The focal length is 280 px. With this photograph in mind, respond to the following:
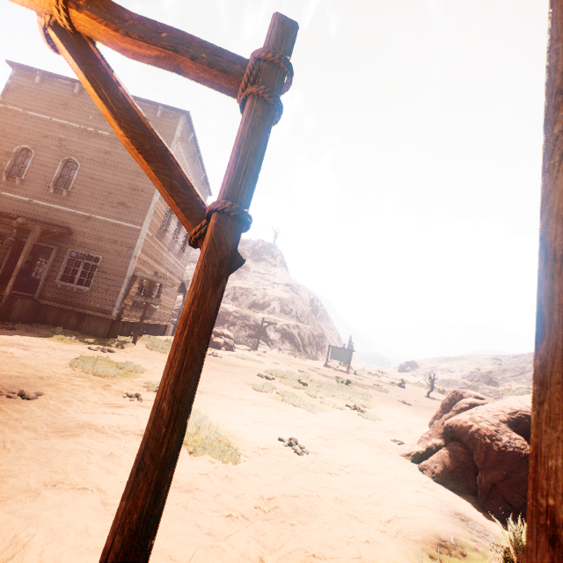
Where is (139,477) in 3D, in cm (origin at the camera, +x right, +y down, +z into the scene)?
(-52, 72, 103)

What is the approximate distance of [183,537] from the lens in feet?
7.70

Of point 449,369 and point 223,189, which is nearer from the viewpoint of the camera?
point 223,189

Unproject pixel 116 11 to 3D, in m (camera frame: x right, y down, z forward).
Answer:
(-0.74, -1.22, 1.27)

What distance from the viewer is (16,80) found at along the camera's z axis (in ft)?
43.1

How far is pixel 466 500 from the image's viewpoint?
437 cm

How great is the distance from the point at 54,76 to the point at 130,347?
1332cm

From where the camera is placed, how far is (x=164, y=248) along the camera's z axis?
15.4 meters

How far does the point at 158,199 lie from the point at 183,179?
43.8ft

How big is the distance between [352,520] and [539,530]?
3.28 metres

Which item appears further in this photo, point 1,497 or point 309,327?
point 309,327

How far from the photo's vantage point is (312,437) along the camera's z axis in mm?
5695

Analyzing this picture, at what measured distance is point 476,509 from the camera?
413cm

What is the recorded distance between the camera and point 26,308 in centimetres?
1092

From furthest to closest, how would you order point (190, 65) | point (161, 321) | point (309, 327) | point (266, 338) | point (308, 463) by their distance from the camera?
point (309, 327)
point (266, 338)
point (161, 321)
point (308, 463)
point (190, 65)

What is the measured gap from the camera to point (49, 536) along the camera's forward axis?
2.08 meters

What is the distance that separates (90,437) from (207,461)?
154 cm

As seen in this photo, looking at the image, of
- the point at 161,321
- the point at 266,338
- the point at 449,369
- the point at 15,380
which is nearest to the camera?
the point at 15,380

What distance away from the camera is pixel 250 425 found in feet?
18.3

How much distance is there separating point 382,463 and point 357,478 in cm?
122

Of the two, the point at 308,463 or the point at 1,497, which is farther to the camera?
the point at 308,463

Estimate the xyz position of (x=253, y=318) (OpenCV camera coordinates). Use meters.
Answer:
(-3.01, 3.96, 30.53)

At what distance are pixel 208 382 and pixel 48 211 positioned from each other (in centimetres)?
1064
